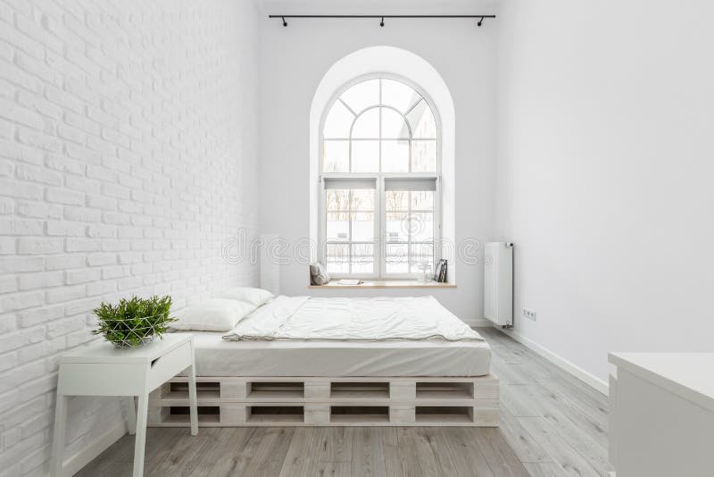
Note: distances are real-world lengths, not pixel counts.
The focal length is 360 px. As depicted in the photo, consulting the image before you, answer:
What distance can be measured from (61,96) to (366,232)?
3.60 m

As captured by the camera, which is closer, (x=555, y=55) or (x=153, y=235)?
(x=153, y=235)

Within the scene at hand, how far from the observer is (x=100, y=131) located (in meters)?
1.70

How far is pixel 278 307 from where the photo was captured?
9.35 ft

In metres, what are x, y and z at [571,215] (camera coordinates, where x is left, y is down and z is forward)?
(-1.62, -0.17, 2.75)

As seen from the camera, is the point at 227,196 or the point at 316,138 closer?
the point at 227,196

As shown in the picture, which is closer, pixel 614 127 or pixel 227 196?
pixel 614 127

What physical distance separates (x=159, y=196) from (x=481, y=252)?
339 cm

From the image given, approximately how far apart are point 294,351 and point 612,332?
1992 mm

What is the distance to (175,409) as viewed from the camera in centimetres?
212

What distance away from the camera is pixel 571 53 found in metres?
2.77

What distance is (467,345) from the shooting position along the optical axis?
6.63 ft

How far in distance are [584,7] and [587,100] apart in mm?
690

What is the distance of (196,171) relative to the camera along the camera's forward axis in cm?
270

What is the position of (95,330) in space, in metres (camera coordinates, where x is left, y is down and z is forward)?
(1.11, 0.39, 1.55)

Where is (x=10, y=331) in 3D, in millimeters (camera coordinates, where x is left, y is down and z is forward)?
(1202, 323, 1263)

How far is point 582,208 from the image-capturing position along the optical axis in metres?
2.62

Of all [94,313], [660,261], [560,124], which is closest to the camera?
[94,313]

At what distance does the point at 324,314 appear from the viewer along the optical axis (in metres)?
2.67

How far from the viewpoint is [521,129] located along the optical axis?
142 inches

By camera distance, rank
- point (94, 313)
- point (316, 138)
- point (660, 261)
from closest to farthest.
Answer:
point (94, 313)
point (660, 261)
point (316, 138)

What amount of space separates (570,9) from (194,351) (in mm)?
3516

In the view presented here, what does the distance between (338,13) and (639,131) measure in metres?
3.43
